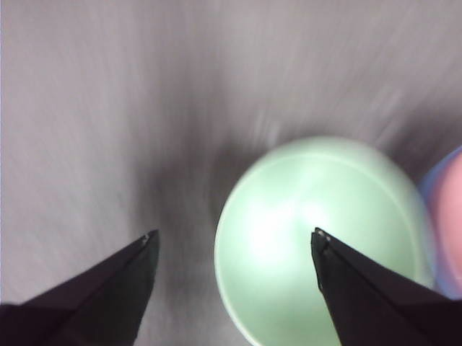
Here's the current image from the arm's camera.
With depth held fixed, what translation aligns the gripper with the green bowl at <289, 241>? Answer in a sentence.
Move 46 mm right and 86 mm down to align with the green bowl at <289, 241>.
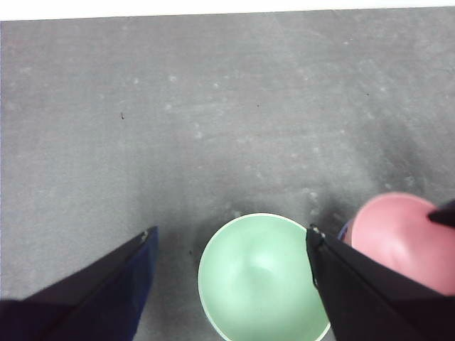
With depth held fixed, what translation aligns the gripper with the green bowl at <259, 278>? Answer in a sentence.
Move 33 mm right and 198 mm down to align with the green bowl at <259, 278>.
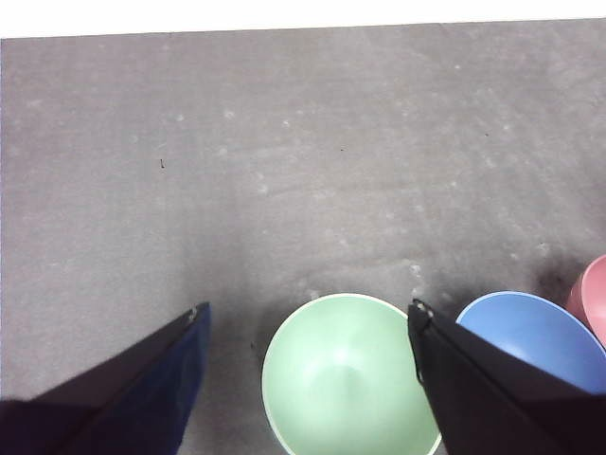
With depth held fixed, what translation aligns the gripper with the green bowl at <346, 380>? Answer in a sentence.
Move 34 mm right and 206 mm down to align with the green bowl at <346, 380>.
